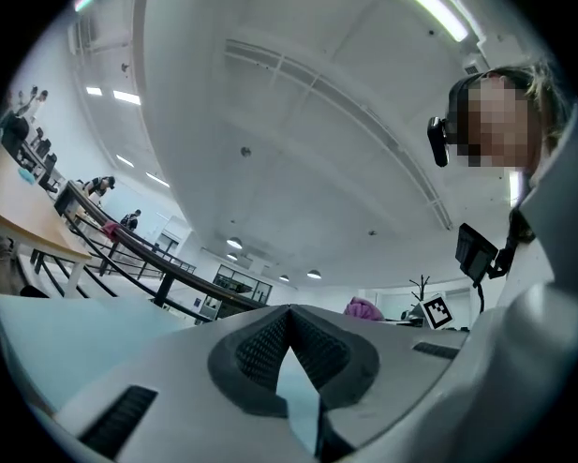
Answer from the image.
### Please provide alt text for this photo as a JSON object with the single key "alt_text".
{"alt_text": "Wide-angle view from a gripper in a bright indoor room with a white ceiling, a dark railing, and a person with a blurred face at the right."}

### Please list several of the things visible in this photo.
Gripper jaws, ceiling lights, dark railing, people, wooden table, black-and-white marker

### Give me the range from the camera to the point @ [363, 309]. Give it in cm. Number only.
23

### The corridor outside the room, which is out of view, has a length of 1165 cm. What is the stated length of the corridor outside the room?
The stated length of the corridor is 1165 cm.

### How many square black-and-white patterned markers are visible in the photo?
There is one such marker visible.

